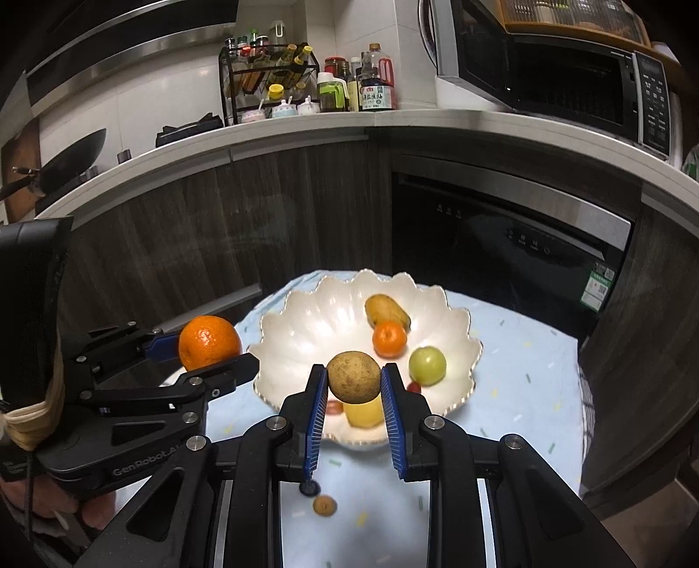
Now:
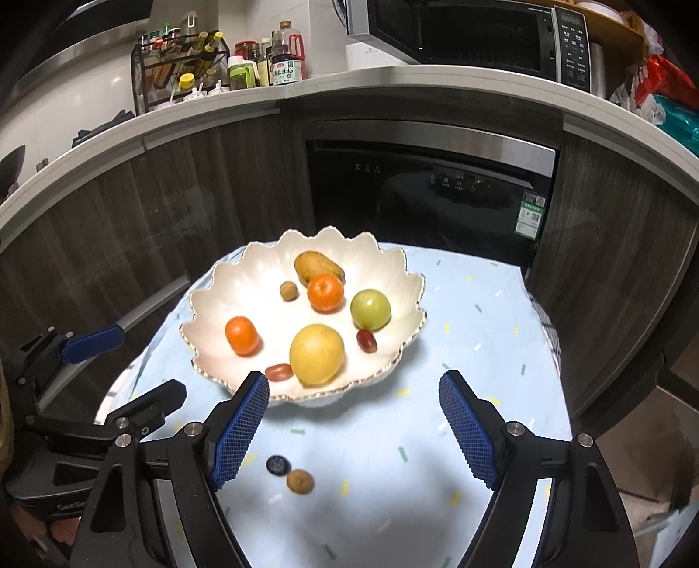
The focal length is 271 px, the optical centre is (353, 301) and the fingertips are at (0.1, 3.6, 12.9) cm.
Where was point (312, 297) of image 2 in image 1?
[376, 342]
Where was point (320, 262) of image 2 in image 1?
[390, 308]
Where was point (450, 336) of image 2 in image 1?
[495, 401]
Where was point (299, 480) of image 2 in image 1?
[324, 504]
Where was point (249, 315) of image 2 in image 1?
[314, 345]
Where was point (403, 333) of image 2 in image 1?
[451, 396]
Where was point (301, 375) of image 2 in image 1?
[350, 415]
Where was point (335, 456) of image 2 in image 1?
[361, 491]
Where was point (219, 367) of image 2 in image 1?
[278, 393]
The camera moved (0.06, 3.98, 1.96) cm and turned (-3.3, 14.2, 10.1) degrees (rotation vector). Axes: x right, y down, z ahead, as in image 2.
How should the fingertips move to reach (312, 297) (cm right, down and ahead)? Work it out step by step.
Match in image 1: (376, 342)
Lens distortion: small
Without the rotation = (376, 342) rotated by (3.3, -14.2, -10.1) degrees = (314, 328)
Disparity in y = 328 - 297 = 31 px
Pixels from centre = 328 - 301 = 27 px
Depth = (focal length · move down - pixels from centre · move ahead) / disparity = (271 · 3.98 - 27 · 1.96) / 31 = (1078.58 - 52.92) / 31 = 1025.66 / 31 = 33.1 cm
Right of the camera = (x - centre x) · depth / focal length = (312 - 353) · 33.1 / 271 = -5.0 cm
Down from the camera = (y - centre y) · depth / focal length = (297 - 301) · 33.1 / 271 = -0.5 cm
Offset = (right, down, depth) - fingertips = (-5.0, -0.5, 33.1) - (0.1, 3.6, 12.9) = (-5.1, -4.1, 20.2) cm
Between the fingers? no
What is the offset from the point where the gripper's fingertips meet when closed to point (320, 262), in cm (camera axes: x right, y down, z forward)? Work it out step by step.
Match in image 1: (390, 308)
Lens distortion: small
Without the rotation = (390, 308) rotated by (3.3, -14.2, -10.1) degrees = (322, 292)
Disparity in y = 292 - 262 = 30 px
Pixels from centre = 292 - 301 = -9 px
Depth = (focal length · move down - pixels from centre · move ahead) / disparity = (271 · 3.98 - (-9) · 1.96) / 30 = (1078.58 - (-17.64)) / 30 = 1096.22 / 30 = 36.5 cm
Right of the camera = (x - centre x) · depth / focal length = (320 - 353) · 36.5 / 271 = -4.4 cm
Down from the camera = (y - centre y) · depth / focal length = (262 - 301) · 36.5 / 271 = -5.3 cm
Offset = (right, down, depth) - fingertips = (-4.4, -5.3, 36.5) - (0.1, 3.6, 12.9) = (-4.5, -8.9, 23.6) cm
Between the fingers? no
